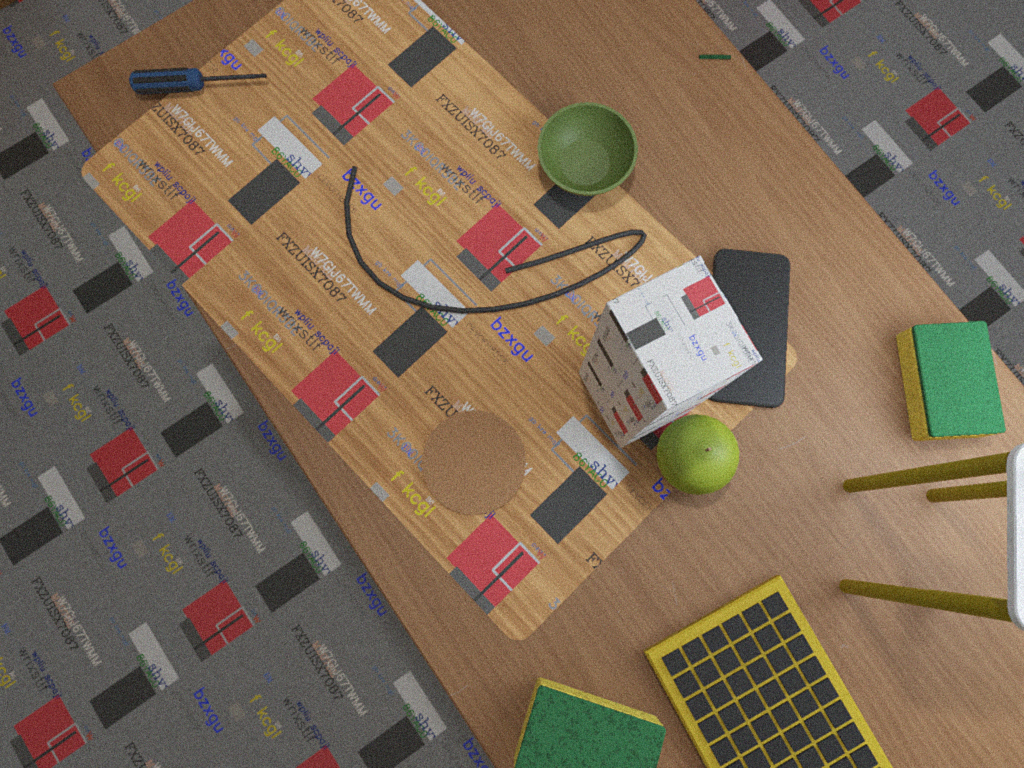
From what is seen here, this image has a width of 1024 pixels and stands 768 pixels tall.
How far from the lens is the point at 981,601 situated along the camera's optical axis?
45.2cm

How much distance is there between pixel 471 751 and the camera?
1.464m

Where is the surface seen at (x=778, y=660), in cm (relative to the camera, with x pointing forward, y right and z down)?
(61.9, 21.5, 22.3)

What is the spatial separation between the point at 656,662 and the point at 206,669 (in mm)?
1174

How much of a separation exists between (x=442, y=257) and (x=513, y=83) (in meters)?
0.189

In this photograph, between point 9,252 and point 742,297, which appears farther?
point 9,252

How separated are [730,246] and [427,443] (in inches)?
12.99

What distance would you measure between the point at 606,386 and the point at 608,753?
28.0 centimetres

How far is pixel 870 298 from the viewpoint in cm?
69.6

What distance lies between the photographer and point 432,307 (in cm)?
68.9

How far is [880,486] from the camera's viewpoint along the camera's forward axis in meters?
0.599

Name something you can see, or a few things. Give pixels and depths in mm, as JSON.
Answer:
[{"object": "bowl", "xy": [587, 148], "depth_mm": 720}]

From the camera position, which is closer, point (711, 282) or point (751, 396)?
point (711, 282)

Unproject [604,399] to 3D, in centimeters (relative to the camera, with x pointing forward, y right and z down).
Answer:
(62.9, 7.6, 1.3)

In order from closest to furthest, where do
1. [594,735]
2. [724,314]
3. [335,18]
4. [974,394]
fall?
[724,314], [594,735], [974,394], [335,18]

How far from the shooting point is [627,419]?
58.3 cm

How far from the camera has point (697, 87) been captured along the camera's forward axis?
737 mm

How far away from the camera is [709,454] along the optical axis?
0.606m
